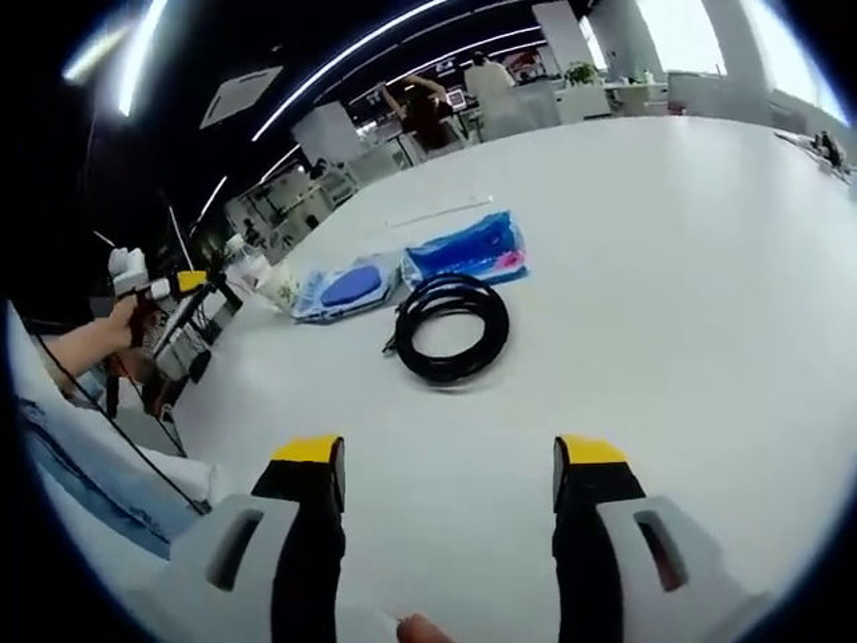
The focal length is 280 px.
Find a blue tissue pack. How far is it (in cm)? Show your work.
Location: (486, 251)
Endpoints: (402, 266), (522, 242)
Span in the image = sqrt((522 - 402)**2 + (266 - 242)**2) = 122 px
Real span ~ 13.9 cm
Depth = focal length * real span / span in the image = 280 * 13.9 / 122 = 31.9 cm
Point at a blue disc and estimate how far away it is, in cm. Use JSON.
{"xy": [358, 281], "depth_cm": 38.7}
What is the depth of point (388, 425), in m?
0.206
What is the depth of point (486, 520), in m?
0.127
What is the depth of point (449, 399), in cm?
20.1
